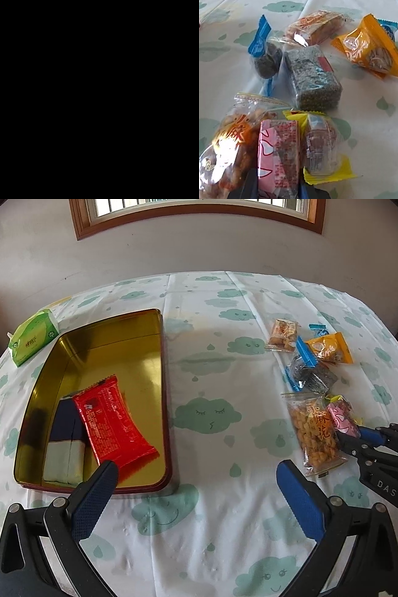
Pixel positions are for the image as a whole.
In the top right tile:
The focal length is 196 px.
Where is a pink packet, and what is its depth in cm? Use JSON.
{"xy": [279, 156], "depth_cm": 10.8}
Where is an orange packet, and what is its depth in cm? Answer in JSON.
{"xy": [372, 52], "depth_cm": 15.0}
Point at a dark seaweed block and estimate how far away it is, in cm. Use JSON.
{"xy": [310, 79], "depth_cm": 14.5}
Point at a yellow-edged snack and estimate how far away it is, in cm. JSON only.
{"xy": [321, 146], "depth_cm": 11.3}
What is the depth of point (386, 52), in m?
0.144
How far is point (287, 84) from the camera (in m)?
0.179
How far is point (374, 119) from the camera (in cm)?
14.9
